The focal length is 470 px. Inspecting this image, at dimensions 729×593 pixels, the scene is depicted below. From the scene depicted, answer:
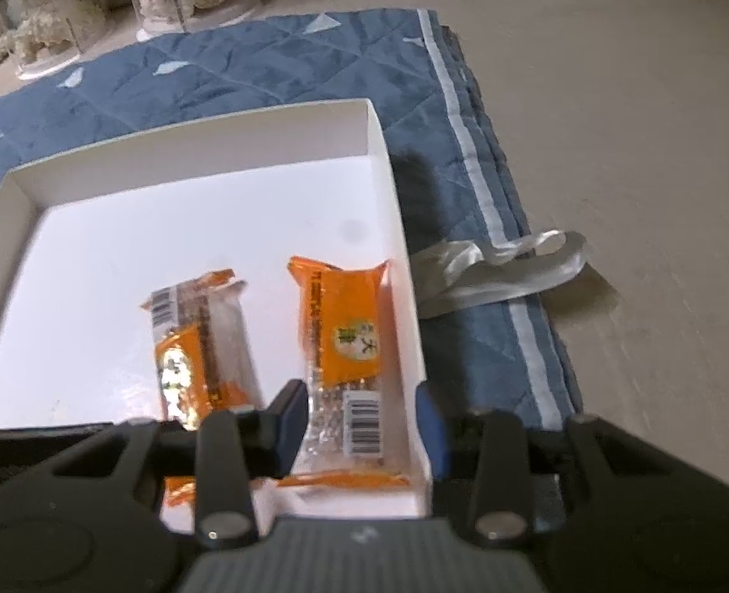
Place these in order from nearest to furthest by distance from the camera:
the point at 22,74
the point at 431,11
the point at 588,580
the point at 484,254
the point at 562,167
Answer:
1. the point at 588,580
2. the point at 484,254
3. the point at 562,167
4. the point at 431,11
5. the point at 22,74

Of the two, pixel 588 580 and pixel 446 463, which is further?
pixel 446 463

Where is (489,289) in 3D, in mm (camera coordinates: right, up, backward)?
(74, 4, -271)

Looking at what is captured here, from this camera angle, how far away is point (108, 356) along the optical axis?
0.266 metres

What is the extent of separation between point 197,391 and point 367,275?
0.361 ft

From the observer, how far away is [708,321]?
269mm

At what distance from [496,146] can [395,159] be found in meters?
0.091

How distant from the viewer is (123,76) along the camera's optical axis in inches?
17.47

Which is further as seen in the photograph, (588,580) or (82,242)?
(82,242)

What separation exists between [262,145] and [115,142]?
12.2 cm

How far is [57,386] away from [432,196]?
294mm

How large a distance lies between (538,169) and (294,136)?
19.7cm

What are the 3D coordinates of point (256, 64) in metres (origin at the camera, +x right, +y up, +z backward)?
(-0.112, 0.240, -0.431)

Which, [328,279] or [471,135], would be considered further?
[471,135]

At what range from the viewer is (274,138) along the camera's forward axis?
0.332 meters

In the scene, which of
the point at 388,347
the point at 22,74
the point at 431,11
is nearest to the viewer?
the point at 388,347

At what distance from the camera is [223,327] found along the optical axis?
253mm

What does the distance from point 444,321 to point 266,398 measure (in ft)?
0.363

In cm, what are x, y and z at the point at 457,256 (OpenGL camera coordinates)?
(5.6, 2.4, -27.5)

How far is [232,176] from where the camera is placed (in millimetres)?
345

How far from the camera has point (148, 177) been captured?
1.124ft

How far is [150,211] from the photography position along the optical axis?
332mm

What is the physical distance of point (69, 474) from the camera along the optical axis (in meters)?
0.068
